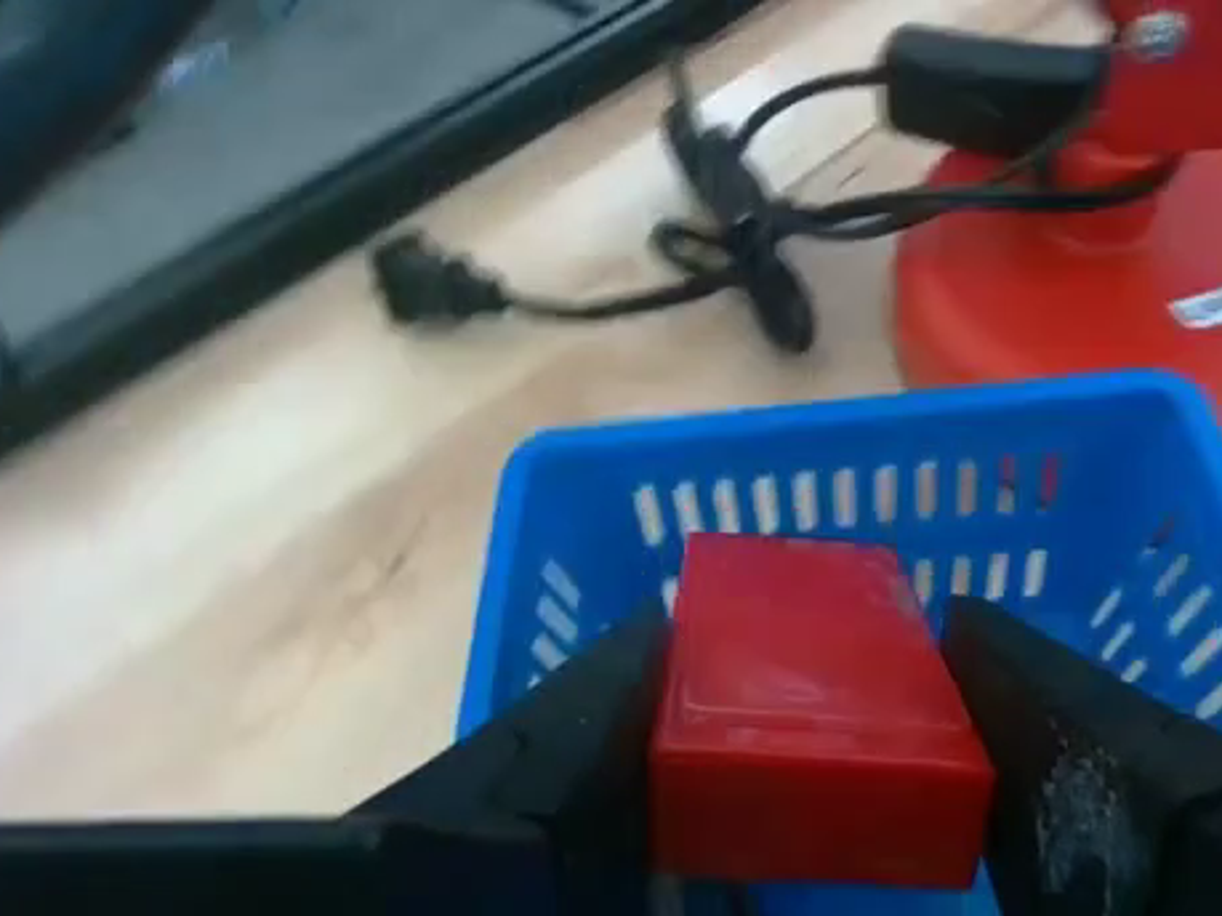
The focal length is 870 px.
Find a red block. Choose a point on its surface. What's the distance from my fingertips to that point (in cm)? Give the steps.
Where the fingertips would meet: at (812, 638), depth ≈ 11.0 cm
Red block: at (818, 760), depth ≈ 7.9 cm
Forward = object depth − fingertip depth = 7.9 − 11.0 = -3.1 cm
Right of the fingertips ≈ -0.2 cm
Down from the fingertips ≈ 0.6 cm
Distance = √(forward² + right² + down²) = √((-3.1)² + (-0.2)² + 0.6²) = 3.2 cm
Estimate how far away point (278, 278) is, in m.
0.277
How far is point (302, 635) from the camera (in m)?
0.199
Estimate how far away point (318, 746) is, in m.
0.181
